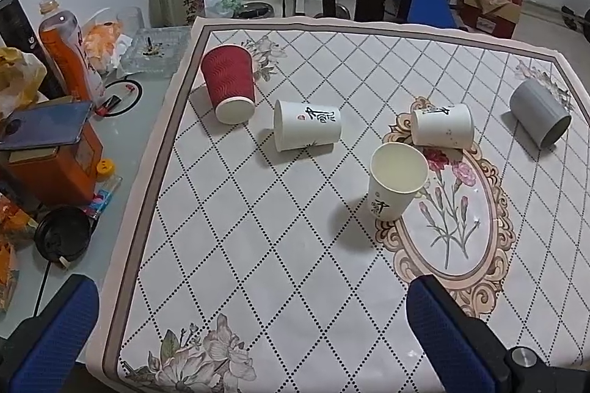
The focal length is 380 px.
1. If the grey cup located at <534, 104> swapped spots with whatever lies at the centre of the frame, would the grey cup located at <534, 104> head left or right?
left
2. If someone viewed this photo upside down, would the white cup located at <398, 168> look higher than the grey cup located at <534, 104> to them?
yes
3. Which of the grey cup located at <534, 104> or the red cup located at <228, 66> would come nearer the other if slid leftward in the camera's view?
the grey cup
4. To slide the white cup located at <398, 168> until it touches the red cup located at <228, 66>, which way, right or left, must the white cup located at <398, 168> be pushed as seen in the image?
left
